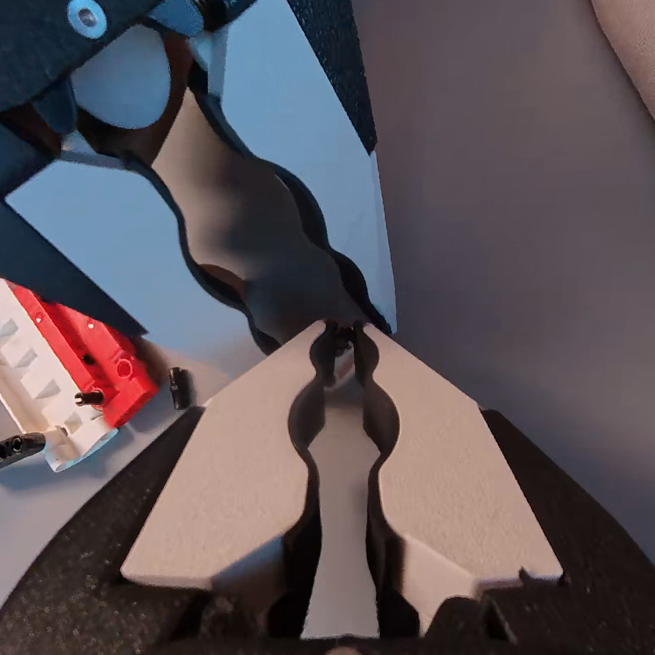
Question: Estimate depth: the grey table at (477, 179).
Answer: Roughly 175 mm

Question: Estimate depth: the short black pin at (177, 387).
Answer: Roughly 171 mm

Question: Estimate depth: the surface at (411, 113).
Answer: Roughly 186 mm

